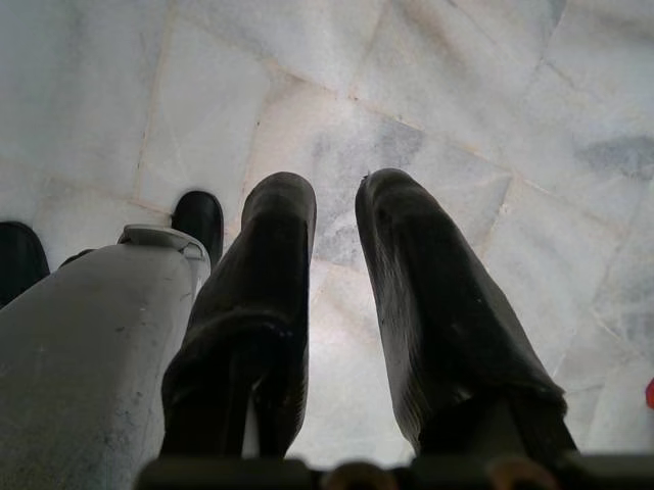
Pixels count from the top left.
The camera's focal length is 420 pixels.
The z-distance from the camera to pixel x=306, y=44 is 62 cm.
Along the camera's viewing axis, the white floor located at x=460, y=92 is 67 cm out.
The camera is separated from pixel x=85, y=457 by 10 cm.
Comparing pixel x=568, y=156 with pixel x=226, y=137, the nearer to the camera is pixel x=226, y=137.
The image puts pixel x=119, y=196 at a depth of 59 cm.
